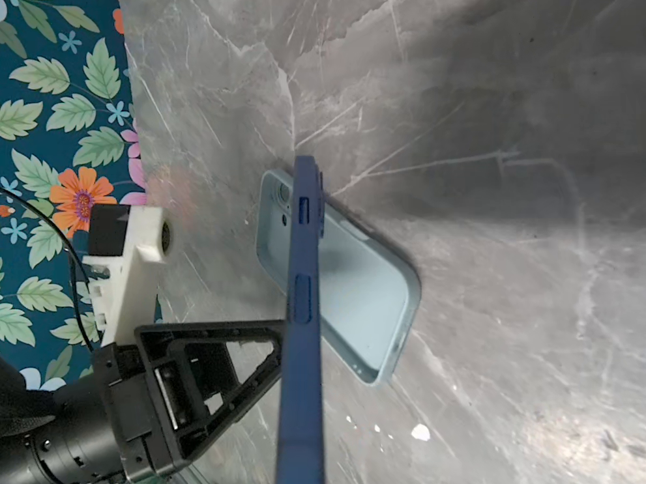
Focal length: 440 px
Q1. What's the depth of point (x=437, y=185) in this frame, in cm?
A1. About 21.1 cm.

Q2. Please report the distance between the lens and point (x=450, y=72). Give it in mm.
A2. 201 mm, roughly.

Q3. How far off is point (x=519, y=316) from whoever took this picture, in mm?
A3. That's 184 mm.

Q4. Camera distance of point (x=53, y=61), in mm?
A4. 616 mm from the camera.

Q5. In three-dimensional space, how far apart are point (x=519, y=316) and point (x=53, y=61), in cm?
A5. I get 68.6 cm.

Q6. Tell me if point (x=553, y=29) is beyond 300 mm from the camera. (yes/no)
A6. no

